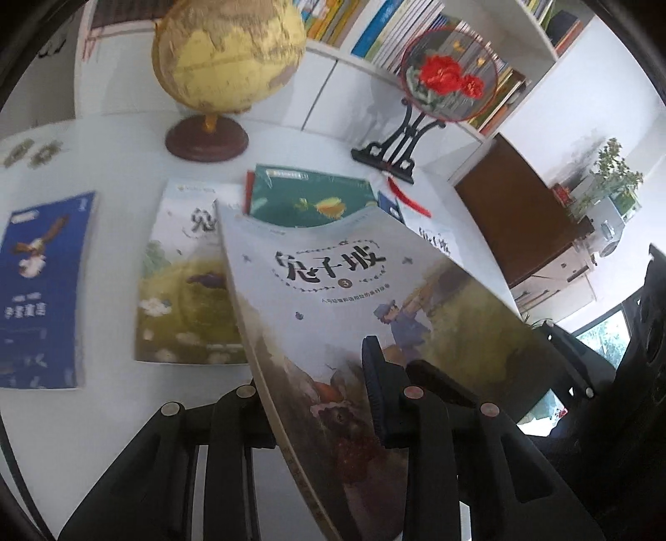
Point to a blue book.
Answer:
(40, 291)

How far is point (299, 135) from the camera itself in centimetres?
44.8

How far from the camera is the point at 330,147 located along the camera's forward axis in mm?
468

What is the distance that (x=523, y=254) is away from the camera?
509 mm

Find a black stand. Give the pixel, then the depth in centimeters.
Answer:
[401,147], 46.7 centimeters

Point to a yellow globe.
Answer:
(225, 54)

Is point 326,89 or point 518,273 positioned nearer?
point 326,89

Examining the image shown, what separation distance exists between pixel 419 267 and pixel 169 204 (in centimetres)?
27.2

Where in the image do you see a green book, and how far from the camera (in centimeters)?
[308, 200], 30.2 centimeters

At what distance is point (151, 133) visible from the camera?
0.946ft

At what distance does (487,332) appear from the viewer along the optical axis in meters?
0.140

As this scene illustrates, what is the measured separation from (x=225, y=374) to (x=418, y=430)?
0.176 metres

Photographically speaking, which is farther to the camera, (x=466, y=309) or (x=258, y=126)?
(x=258, y=126)

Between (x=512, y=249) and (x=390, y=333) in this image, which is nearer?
(x=390, y=333)

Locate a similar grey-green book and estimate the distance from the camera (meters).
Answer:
[183, 287], 0.212 meters

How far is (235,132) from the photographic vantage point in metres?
0.340

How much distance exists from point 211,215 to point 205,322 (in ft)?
0.416

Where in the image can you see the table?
[117,416]

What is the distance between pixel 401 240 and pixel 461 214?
19.15 inches

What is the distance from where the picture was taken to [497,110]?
19.29 inches

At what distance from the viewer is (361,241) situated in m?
0.225

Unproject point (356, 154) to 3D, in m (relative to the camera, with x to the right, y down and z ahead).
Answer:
(0.055, -0.253, 0.481)

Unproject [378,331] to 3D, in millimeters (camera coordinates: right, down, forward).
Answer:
(31, 35, 158)
